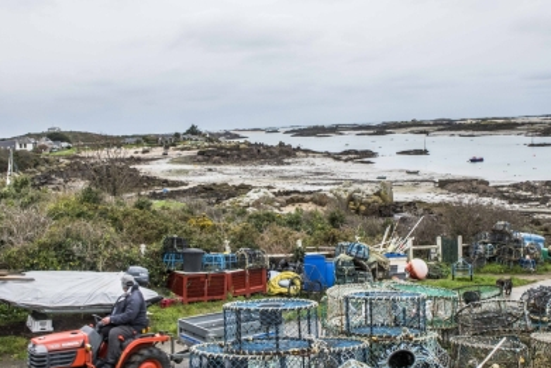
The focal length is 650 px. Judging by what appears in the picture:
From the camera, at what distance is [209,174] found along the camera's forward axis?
61.0 m

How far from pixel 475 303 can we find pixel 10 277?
8.07m

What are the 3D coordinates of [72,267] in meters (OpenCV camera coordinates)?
(-4.64, 1.90, 15.08)

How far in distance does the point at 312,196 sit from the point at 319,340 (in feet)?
96.0

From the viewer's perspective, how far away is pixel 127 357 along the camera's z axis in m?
9.17

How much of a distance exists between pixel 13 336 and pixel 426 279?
11.2 meters

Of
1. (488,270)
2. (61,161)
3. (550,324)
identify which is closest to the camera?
(550,324)

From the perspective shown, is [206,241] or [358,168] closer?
[206,241]

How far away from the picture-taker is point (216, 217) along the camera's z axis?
23.5 meters

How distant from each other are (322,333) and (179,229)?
27.1 ft

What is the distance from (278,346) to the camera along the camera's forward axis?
25.5 feet

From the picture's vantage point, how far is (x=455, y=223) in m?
24.8

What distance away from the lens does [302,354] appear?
711 cm

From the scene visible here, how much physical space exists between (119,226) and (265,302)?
33.4 feet

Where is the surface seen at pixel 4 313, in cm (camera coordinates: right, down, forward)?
(-522, 251, 1279)

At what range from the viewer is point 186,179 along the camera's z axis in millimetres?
53770

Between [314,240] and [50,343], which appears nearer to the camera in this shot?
[50,343]

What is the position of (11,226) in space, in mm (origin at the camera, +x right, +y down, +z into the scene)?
(-6303, 1011, 15799)

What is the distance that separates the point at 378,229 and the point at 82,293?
51.8ft

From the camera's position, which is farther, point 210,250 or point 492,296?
point 210,250

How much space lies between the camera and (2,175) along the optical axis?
4428cm

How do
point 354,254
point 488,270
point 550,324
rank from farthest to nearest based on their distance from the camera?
point 488,270 > point 354,254 > point 550,324

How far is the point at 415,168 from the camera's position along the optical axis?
231 ft
